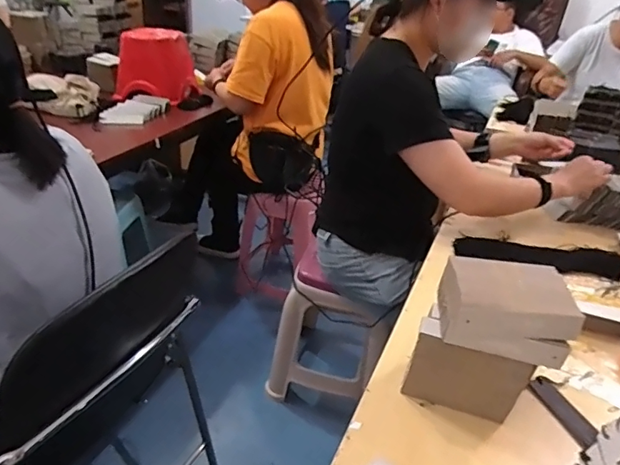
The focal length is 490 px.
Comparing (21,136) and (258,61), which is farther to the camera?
(258,61)

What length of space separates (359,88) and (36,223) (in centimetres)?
71.4

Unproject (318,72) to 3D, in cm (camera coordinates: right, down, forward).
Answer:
(2.4, -49.3, 155.2)

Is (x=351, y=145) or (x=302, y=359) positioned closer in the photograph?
(x=351, y=145)

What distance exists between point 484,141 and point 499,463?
3.073 ft

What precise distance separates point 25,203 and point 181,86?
1120 millimetres

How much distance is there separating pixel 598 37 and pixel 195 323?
6.640 feet

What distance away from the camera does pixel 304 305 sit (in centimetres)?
133.8

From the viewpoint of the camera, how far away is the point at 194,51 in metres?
2.038

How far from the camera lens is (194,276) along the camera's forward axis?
2.120m

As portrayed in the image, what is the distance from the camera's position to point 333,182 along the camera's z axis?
3.920ft

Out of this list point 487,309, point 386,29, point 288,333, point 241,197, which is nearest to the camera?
point 487,309

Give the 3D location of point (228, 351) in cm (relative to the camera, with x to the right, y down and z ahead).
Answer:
(-29.0, 42.5, 169.2)

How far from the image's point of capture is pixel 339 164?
117.3cm

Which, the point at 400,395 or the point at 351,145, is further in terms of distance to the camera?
the point at 351,145

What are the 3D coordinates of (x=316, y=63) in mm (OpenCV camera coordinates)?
(17, -514, 1537)

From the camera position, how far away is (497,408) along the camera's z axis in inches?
23.08

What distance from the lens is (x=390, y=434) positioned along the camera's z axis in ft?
1.827

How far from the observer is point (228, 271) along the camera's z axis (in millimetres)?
2161

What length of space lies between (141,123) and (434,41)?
0.912 meters

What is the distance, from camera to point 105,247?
0.814 meters

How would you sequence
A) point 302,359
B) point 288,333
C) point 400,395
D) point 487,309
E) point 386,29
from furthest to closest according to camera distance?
point 302,359 → point 288,333 → point 386,29 → point 400,395 → point 487,309

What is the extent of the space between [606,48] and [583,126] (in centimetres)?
69.3
